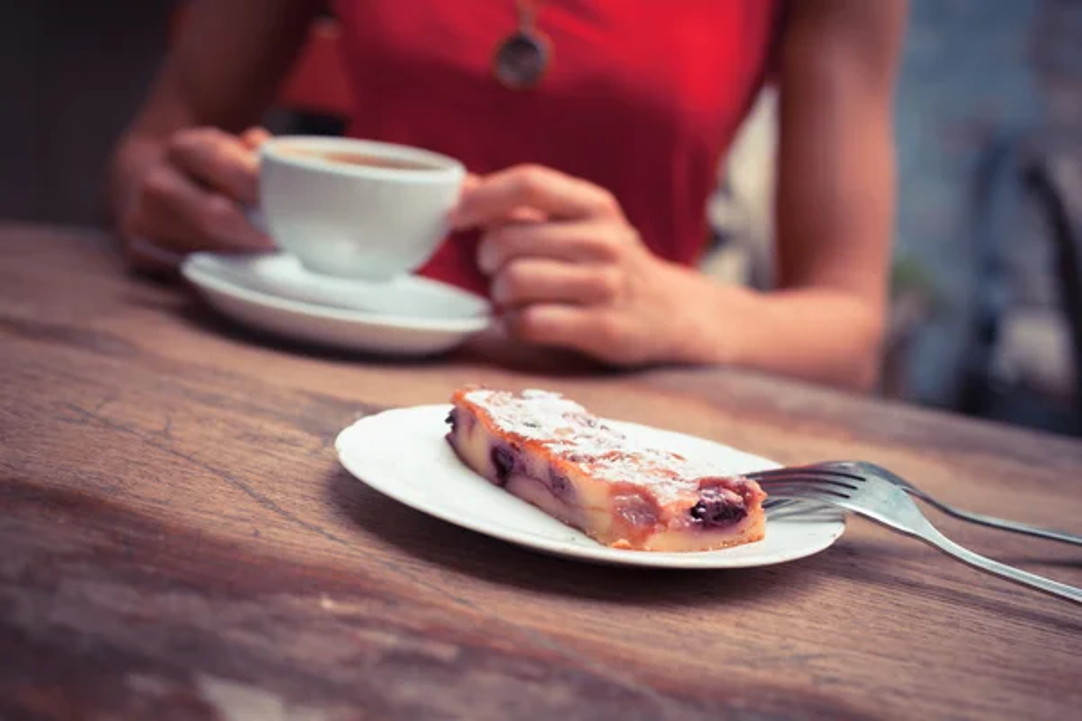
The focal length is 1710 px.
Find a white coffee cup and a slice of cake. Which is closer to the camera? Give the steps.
White coffee cup: pixel (356, 204), depth ~ 78.7 cm
Slice of cake: pixel (599, 473), depth ~ 57.5 cm
Comparison: 57.5 < 78.7
Closer to the camera: slice of cake
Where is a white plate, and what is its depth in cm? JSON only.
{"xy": [502, 516], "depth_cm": 57.0}
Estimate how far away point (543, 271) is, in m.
0.854
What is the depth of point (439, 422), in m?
0.656
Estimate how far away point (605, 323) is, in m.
0.867
